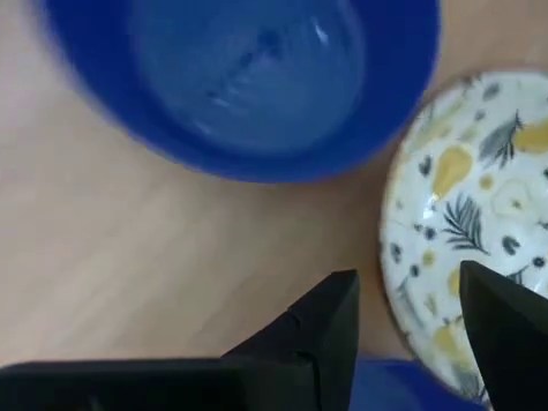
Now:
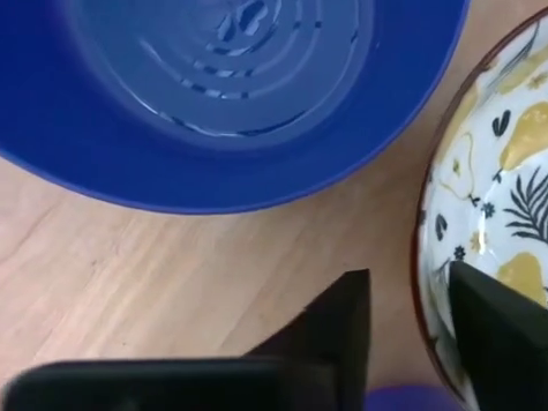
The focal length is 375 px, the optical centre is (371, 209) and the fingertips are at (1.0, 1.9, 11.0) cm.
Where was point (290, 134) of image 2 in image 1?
[277, 150]
